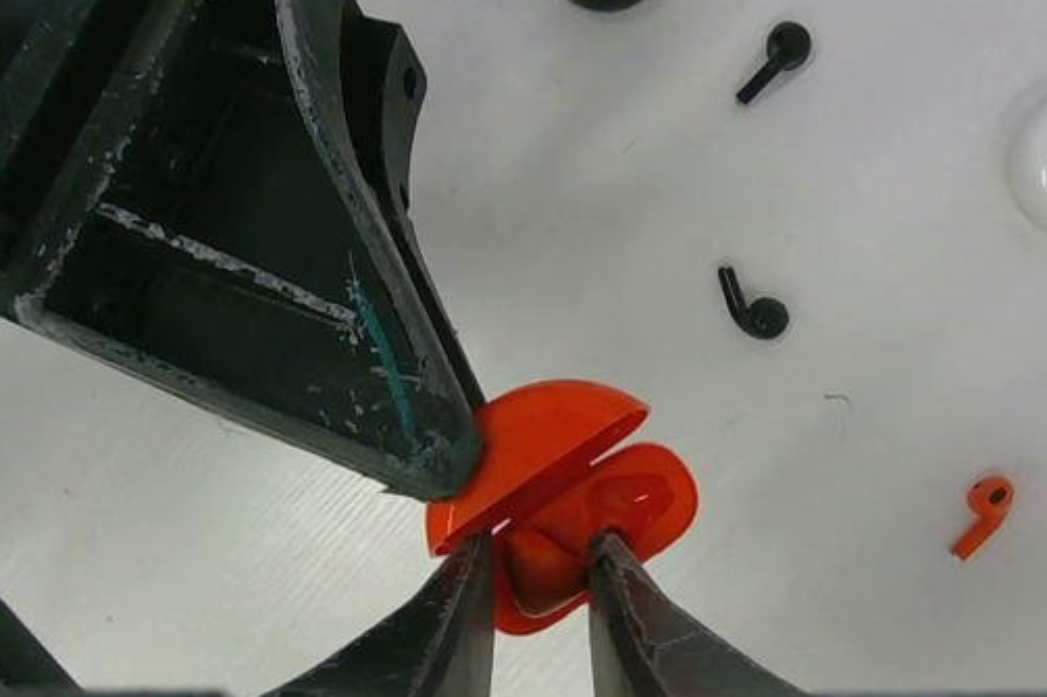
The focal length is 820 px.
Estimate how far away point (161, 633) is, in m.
0.345
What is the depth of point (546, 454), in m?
0.140
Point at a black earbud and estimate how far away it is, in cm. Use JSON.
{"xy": [762, 319], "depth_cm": 29.3}
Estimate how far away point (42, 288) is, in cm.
13.3
